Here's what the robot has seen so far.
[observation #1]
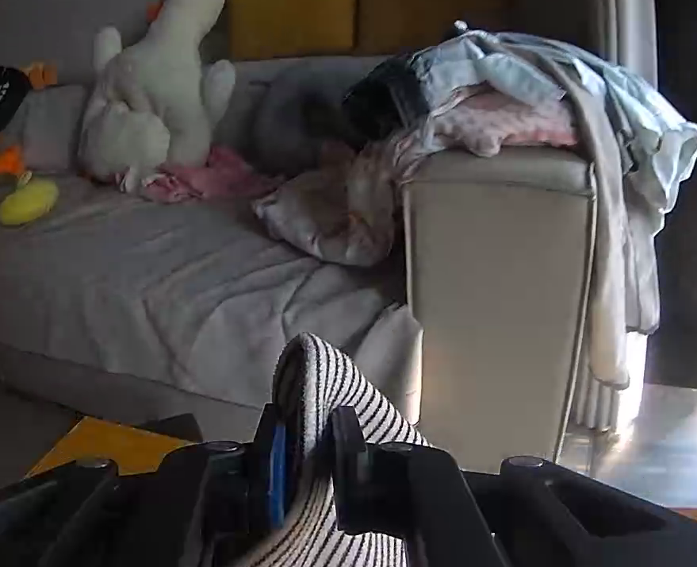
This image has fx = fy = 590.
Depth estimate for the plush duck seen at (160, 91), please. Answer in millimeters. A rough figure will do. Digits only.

1361

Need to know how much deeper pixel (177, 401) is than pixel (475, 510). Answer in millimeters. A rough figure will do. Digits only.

950

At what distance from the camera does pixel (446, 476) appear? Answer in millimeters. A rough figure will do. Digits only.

87

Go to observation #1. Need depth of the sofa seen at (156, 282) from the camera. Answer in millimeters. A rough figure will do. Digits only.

978

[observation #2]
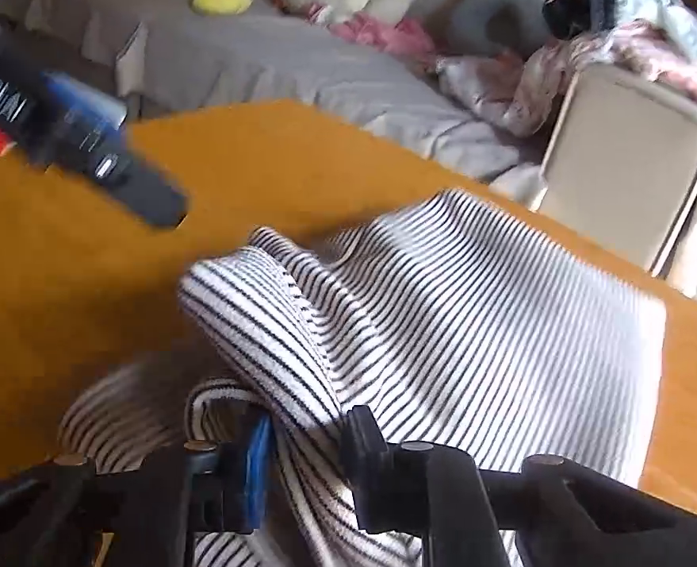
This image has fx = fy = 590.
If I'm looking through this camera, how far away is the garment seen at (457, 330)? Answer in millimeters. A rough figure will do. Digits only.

244

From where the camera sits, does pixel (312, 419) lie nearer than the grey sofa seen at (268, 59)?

yes

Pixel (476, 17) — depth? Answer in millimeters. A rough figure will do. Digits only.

1379

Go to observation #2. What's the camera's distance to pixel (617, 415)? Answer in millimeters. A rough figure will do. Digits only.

243

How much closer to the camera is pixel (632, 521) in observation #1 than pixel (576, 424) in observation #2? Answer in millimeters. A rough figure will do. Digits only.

161

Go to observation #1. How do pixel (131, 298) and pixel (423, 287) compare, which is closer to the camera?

pixel (423, 287)

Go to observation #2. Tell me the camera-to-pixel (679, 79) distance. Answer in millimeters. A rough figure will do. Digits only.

777

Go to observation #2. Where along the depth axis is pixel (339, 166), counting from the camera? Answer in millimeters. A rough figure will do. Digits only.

508

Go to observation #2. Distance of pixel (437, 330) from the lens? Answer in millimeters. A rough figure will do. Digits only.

238

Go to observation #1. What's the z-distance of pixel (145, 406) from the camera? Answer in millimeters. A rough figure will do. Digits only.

1080

